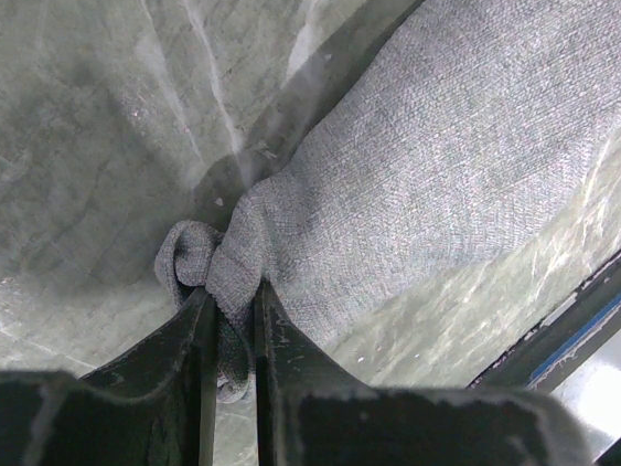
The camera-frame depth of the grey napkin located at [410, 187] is one hundred thirty-three millimetres.
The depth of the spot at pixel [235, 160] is one hundred thirty-seven millimetres.
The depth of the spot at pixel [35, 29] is ninety-three millimetres.
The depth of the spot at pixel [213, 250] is one hundred thirty-eight millimetres.
